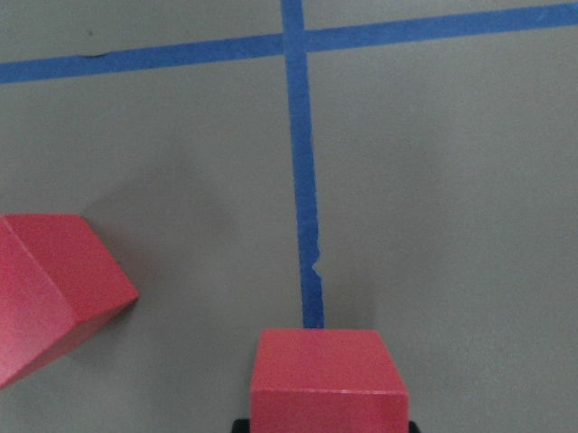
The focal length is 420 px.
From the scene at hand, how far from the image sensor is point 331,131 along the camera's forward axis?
192 mm

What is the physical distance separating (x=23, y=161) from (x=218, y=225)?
3.97 inches

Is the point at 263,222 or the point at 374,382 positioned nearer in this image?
the point at 374,382

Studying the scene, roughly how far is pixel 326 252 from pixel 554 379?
0.12 m

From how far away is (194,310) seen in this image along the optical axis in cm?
19.8

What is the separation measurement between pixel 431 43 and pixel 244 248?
0.13 metres

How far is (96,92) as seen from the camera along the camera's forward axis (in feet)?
0.65

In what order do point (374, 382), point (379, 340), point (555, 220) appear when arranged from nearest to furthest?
point (374, 382), point (379, 340), point (555, 220)

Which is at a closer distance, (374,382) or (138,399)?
(374,382)

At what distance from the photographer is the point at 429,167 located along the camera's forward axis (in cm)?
18.9

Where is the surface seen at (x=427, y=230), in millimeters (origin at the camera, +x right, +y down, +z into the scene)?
(63, 7, 190)

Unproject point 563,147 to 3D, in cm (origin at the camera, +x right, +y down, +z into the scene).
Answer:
(12.2, -3.0, 18.5)

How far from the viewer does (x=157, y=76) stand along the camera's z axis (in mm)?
197

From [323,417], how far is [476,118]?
14.2 cm

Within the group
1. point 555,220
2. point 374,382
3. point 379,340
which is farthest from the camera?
point 555,220

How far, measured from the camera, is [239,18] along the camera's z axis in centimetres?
19.4

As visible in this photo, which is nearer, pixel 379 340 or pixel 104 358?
pixel 379 340

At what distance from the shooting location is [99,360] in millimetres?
202

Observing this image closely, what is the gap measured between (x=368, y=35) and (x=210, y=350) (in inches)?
6.45

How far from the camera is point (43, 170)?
202 mm

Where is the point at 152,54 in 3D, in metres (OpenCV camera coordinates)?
(-0.065, -0.076, 0.197)

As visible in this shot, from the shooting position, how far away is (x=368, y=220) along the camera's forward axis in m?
0.19

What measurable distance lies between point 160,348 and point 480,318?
150 mm
